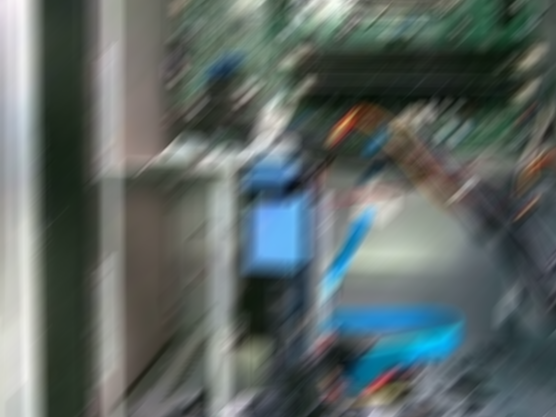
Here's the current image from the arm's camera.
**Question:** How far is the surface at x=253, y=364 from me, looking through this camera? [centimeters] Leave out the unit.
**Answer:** 17.4

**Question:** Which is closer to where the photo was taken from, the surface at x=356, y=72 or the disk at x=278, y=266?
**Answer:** disk at x=278, y=266

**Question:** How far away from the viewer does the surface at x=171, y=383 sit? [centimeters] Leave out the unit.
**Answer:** 23.1

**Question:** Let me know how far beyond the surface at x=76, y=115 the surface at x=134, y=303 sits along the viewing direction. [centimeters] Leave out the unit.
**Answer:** 9.3

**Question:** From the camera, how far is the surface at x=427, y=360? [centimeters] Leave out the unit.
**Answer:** 31.2

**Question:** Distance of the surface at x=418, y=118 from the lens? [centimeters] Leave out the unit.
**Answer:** 27.5

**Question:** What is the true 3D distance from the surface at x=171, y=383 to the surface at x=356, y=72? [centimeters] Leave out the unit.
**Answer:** 22.1

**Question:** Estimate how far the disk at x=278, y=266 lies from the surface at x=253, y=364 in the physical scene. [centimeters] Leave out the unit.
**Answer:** 4.1

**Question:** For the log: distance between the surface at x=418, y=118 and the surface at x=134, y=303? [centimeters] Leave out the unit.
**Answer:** 20.2

